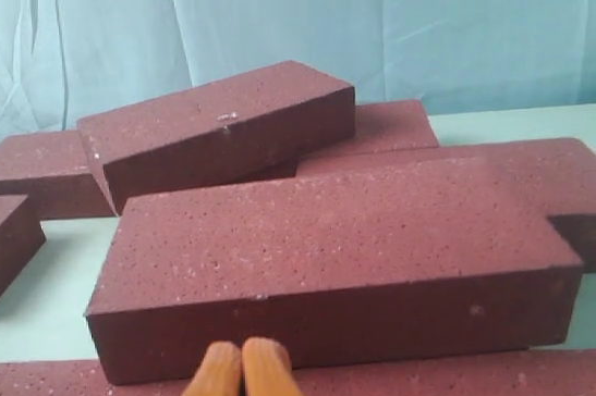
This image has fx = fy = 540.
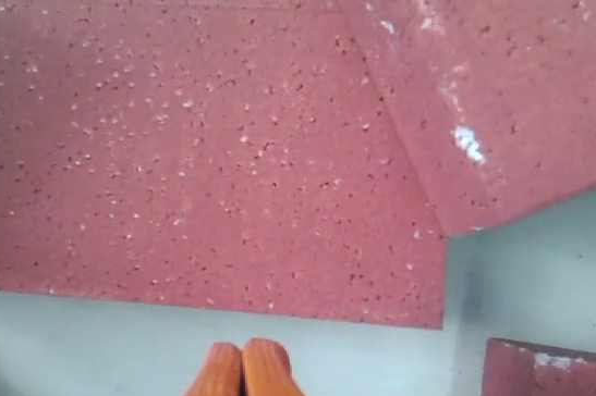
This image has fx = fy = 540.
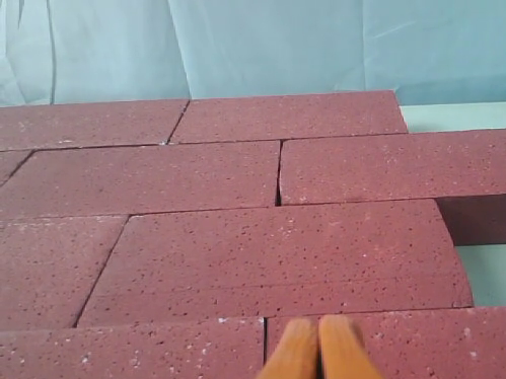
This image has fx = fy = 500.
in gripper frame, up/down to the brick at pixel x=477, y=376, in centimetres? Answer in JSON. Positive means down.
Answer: {"down_cm": 9.1}
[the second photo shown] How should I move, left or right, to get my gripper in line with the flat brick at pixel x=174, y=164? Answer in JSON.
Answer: {"value": "left"}
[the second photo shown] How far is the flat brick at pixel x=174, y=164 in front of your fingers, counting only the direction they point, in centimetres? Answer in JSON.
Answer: {"value_cm": 8.9}
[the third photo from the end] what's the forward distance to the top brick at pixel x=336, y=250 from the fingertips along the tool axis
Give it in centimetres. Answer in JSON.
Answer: {"value_cm": 16.0}
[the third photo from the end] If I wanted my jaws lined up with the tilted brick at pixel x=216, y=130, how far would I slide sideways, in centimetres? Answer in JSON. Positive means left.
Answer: {"left_cm": 2.0}
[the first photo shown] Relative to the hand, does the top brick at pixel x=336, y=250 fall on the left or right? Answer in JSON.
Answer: {"value": "right"}
